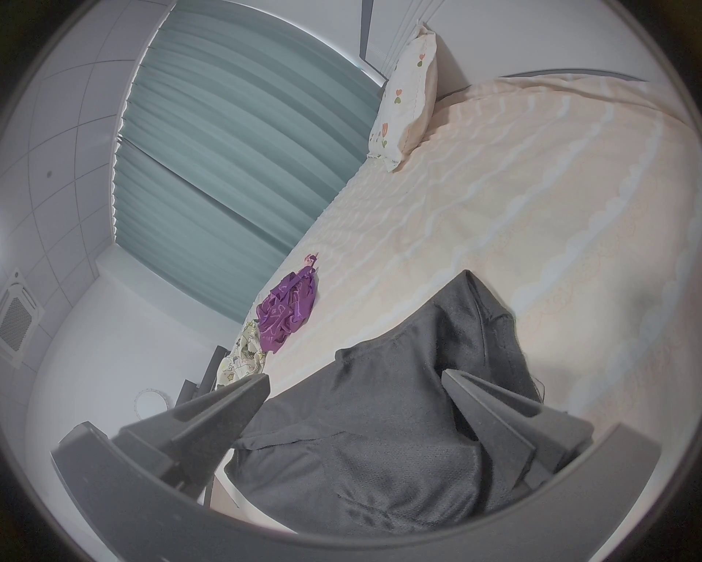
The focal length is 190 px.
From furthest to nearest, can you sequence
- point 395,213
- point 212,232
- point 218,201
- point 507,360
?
point 212,232, point 218,201, point 395,213, point 507,360

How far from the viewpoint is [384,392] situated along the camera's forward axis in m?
0.144

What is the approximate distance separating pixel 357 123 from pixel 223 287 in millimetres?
2353

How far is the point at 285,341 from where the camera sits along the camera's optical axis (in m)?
0.459

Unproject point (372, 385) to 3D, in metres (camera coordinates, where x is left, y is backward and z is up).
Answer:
(-0.020, -0.161, -0.096)

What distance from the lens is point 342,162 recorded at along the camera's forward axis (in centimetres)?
133.3

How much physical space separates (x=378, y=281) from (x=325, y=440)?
0.690 ft

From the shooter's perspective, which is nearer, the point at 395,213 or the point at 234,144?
the point at 395,213

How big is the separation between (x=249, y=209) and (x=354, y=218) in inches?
57.97

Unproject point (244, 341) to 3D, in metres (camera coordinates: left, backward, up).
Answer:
(0.348, -0.555, -0.197)

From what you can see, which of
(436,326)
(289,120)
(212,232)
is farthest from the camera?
(212,232)

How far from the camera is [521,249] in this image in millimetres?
122

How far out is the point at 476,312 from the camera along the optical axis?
12.9cm

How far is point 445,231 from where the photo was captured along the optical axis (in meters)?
0.210

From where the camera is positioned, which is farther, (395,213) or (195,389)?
(195,389)

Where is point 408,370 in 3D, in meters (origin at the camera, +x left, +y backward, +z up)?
(-0.047, -0.139, -0.071)

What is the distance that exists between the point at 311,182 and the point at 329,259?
1.209m

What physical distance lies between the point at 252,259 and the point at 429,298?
210.2 centimetres

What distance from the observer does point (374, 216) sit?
42.2cm

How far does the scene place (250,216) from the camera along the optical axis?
63.00 inches

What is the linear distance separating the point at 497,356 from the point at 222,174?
1983 millimetres

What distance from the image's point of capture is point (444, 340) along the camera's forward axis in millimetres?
137

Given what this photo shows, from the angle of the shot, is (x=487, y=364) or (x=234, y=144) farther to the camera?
(x=234, y=144)
